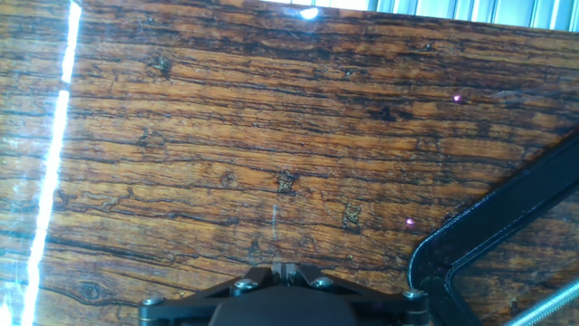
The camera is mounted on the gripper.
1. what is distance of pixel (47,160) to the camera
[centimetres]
42.7 cm
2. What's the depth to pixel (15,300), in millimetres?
432 mm
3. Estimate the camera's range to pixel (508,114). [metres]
0.417 m
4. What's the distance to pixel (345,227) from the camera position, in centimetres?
42.5 cm
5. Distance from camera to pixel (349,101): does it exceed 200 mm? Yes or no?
yes
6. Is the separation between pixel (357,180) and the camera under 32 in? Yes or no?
yes
